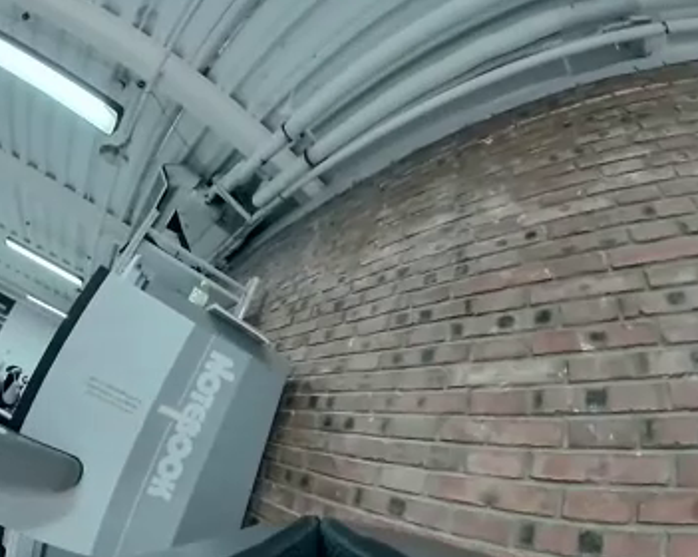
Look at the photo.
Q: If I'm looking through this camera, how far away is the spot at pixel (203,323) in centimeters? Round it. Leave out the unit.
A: 72
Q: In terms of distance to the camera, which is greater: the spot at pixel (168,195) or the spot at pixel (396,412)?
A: spot at pixel (168,195)
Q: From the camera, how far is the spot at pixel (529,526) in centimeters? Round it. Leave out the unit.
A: 34
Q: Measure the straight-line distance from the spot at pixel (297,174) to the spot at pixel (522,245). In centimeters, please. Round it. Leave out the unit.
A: 116
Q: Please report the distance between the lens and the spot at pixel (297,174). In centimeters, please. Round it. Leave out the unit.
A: 155
